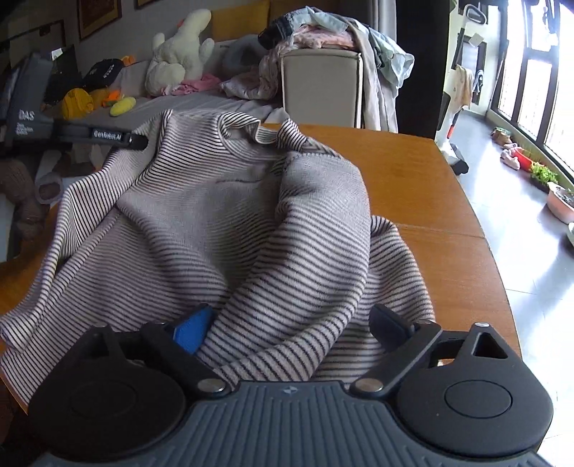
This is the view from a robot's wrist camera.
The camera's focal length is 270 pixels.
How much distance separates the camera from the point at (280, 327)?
12.1 cm
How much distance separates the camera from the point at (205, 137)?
25.2 cm
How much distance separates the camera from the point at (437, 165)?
32.6 cm
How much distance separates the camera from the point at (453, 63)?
106.2 cm
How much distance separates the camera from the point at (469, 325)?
15.3 cm
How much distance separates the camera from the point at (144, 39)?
136.1 cm
